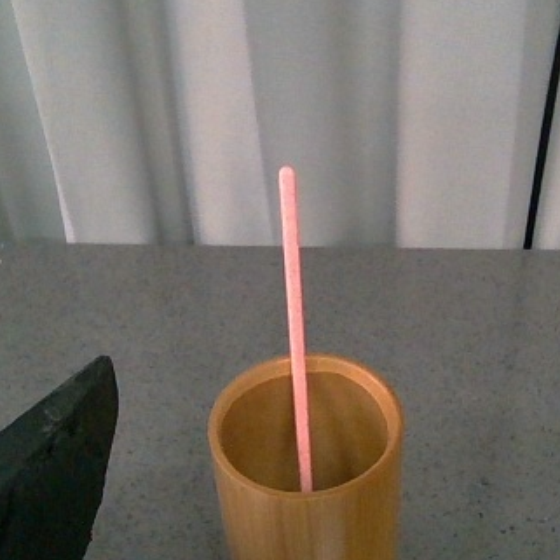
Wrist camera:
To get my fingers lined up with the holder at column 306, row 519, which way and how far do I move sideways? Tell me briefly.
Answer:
Roughly 1.8cm left for the holder.
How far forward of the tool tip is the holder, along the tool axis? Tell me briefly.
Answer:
Still 9.2cm.
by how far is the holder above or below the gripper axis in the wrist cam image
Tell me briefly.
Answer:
A correction of 15.6cm down.
